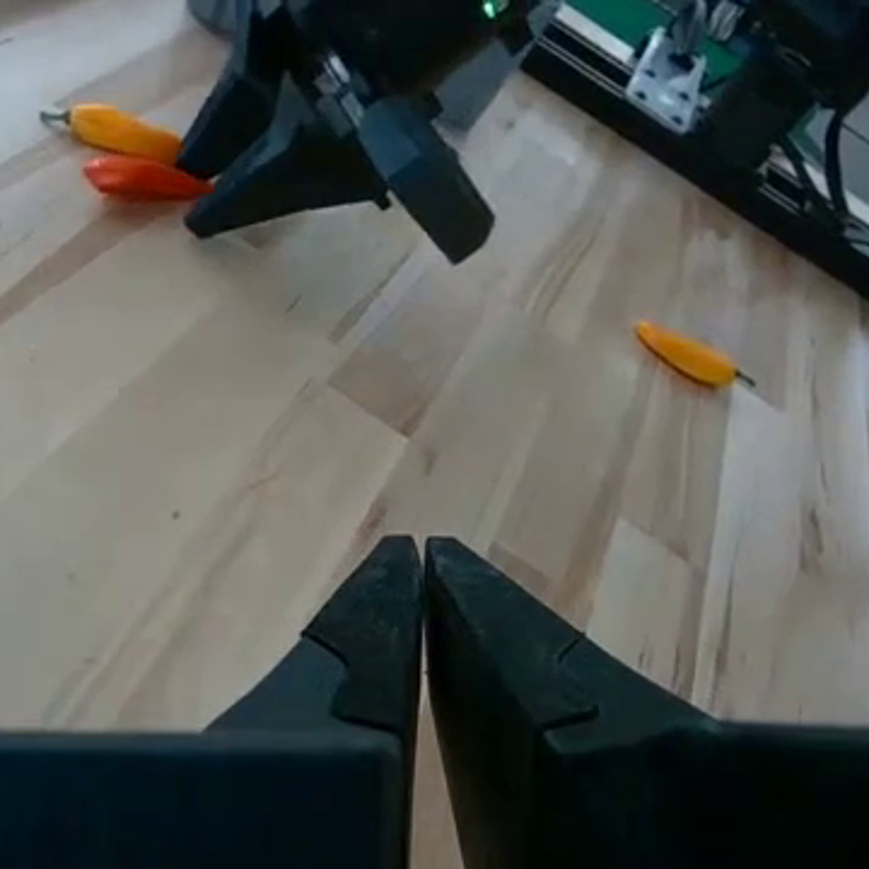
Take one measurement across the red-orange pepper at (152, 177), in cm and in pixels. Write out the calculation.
Real size ~ 4.2 cm
Endpoints: (88, 177), (194, 177)
Apparent size = 194 - 88 = 106 px
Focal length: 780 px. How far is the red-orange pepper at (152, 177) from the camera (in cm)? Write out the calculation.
Depth = focal length * real size / apparent size = 780 * 4.2 / 106 = 30.9 cm
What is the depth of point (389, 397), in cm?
30.4
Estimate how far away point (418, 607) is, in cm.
8.2
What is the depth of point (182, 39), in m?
0.398
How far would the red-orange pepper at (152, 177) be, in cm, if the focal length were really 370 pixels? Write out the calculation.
Depth = focal length * real size / apparent size = 370 * 4.2 / 106 = 14.7 cm
